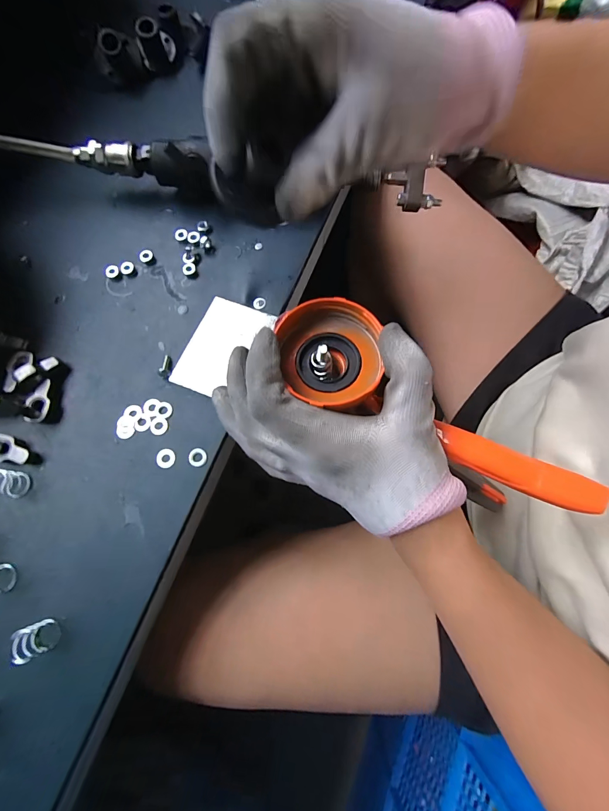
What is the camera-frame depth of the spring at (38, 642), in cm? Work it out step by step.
Opposite edges: (10, 654), (60, 626)
Physical size parallel to the image plane ≈ 3.2 cm
Size in the image = √((60 − 10)² + (654 − 626)²) = 57 px
Focal length ≈ 340 px
Distance from the camera = focal length × physical size / size in the image = 340 × 3.2 / 57 = 19.1 cm
